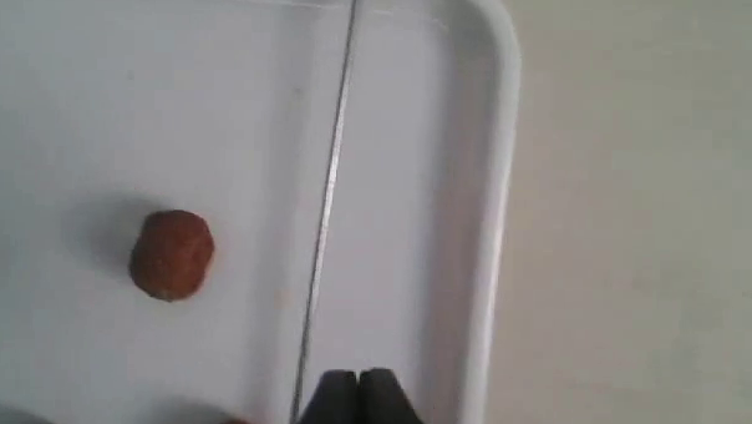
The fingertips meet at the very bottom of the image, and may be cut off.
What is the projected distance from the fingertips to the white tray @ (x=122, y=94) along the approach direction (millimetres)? 95 mm
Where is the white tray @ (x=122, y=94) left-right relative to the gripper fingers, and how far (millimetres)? left 71 mm
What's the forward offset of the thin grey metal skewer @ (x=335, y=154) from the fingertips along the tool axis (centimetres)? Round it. 8 cm
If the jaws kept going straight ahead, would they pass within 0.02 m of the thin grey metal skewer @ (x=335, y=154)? no
